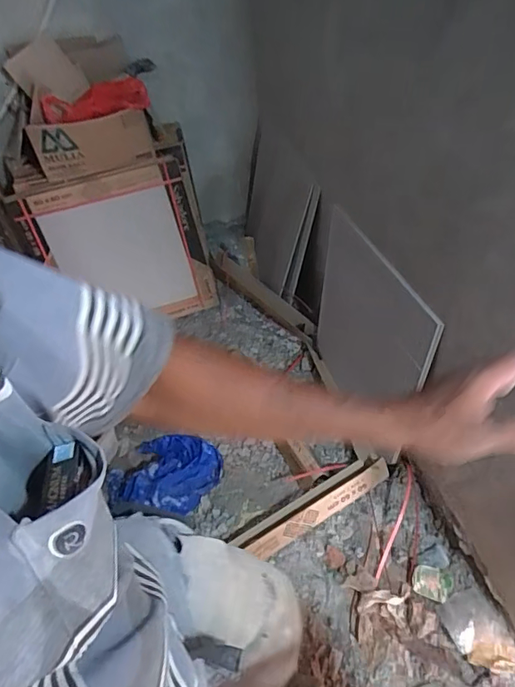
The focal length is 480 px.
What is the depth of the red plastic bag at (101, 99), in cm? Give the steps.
Edges: (41, 111), (147, 91)
Actual size ≈ 35.4 cm
Size in the image = √((147 − 41)² + (111 − 91)²) = 108 px
Depth = focal length × actual size / size in the image = 480 × 35.4 / 108 = 157.3 cm
